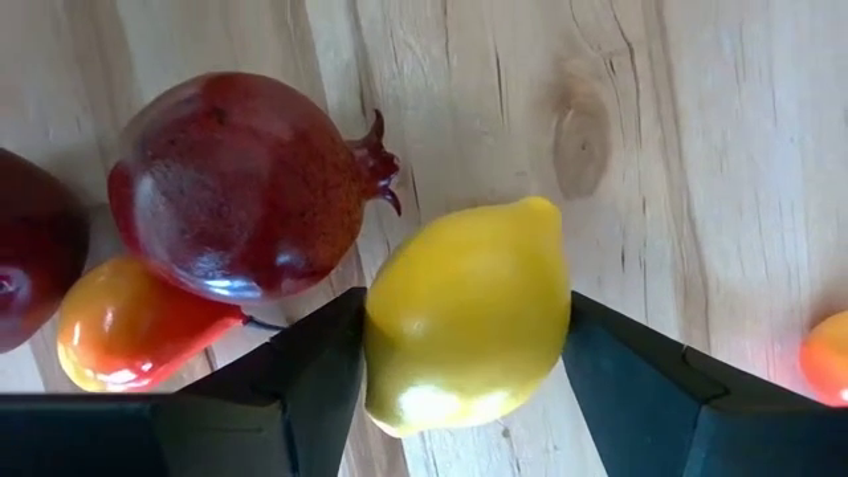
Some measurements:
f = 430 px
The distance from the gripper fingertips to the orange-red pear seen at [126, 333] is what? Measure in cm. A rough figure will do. 7
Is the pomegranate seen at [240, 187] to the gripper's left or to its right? left
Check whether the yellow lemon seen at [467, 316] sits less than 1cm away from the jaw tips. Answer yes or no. no
